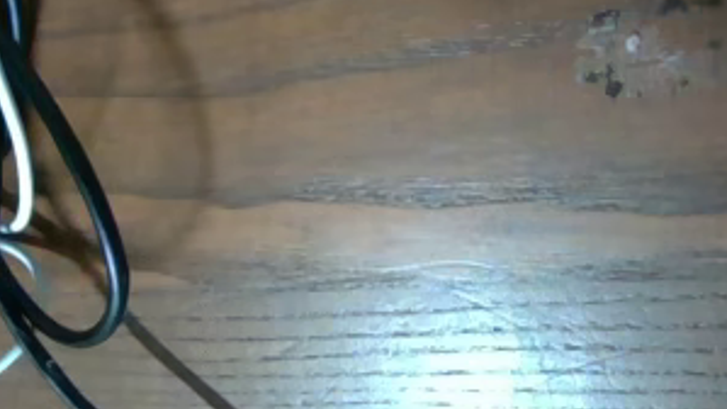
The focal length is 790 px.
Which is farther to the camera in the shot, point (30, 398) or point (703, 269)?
point (30, 398)

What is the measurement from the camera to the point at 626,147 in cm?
15.6

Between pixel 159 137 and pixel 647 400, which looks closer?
pixel 647 400

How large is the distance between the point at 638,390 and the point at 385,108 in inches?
3.08

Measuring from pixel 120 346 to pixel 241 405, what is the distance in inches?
1.53

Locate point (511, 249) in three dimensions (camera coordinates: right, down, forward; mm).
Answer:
(30, 10, 169)

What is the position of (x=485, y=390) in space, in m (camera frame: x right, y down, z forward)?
(0.027, 0.042, 0.179)

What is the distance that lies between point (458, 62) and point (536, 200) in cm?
3.2

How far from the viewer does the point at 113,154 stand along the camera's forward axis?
19.4 centimetres

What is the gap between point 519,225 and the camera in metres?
0.167

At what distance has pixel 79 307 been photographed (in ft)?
0.696

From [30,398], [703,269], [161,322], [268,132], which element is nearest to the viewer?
[703,269]

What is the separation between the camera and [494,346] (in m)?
0.176

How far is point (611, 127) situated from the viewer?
156mm

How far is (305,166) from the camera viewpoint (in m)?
0.179

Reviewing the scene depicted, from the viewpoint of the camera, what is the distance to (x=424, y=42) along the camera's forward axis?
163 mm

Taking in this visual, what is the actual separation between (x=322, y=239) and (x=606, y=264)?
61 millimetres

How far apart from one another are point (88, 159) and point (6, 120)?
0.072ft

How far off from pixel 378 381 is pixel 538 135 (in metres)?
0.068

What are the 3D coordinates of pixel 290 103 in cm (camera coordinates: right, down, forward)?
(-1.7, -2.2, 17.5)

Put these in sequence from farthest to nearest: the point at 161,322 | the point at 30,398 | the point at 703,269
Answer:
the point at 30,398
the point at 161,322
the point at 703,269

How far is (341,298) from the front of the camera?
0.184m

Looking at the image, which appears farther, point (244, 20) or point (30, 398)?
point (30, 398)
